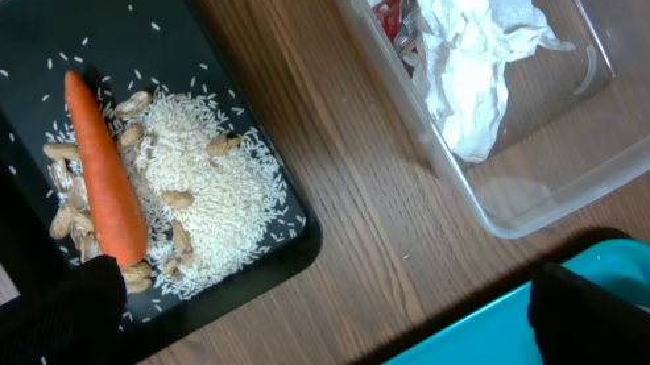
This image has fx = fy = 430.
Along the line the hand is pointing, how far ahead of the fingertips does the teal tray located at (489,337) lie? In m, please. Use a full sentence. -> Looking down the gripper's axis, the fingertips are behind the teal tray located at (489,337) by 0.156 m.
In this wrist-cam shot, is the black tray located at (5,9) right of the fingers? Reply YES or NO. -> NO
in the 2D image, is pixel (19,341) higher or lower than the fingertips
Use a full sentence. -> Pixel (19,341) is lower in the 2D image.
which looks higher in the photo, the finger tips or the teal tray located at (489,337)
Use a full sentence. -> In the photo, the finger tips appear higher than the teal tray located at (489,337).
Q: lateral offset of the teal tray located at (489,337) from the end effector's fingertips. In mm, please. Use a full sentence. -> Lining my fingers up with the teal tray located at (489,337) takes a sideways move of 126 mm right.
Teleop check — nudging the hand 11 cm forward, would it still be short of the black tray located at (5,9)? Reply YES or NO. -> YES
